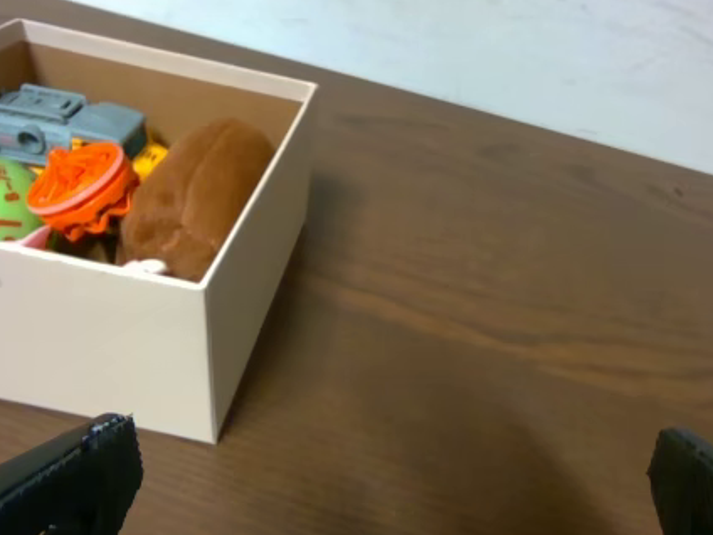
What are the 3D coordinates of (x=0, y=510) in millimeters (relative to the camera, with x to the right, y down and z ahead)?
(-43, 30, 69)

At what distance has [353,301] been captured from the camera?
0.34m

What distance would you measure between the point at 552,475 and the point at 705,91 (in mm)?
446

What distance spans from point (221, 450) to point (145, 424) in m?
0.04

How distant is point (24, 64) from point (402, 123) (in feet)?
1.03

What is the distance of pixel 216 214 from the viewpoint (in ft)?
0.90

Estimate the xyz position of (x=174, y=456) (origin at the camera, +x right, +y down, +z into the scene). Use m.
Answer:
(-0.081, 0.085, 0.249)

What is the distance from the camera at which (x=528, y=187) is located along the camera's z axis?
1.560ft

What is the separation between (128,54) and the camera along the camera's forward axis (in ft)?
1.10

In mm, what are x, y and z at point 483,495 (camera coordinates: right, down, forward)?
(60, 107, 252)

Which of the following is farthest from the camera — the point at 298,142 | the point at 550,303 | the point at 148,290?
the point at 550,303

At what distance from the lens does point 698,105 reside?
522 millimetres

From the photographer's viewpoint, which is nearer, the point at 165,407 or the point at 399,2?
the point at 165,407

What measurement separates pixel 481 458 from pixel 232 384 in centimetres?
12.7

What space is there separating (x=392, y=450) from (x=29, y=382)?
0.541ft

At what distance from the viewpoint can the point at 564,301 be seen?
36.6cm

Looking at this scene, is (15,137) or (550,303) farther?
(550,303)

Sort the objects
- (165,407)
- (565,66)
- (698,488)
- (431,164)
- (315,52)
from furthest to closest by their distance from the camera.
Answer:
(315,52) → (565,66) → (431,164) → (165,407) → (698,488)

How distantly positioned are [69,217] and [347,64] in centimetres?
40.9

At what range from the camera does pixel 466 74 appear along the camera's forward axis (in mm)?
571

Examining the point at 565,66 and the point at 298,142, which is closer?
the point at 298,142

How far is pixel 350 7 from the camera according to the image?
0.56 meters

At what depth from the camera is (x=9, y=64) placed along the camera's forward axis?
33.1cm
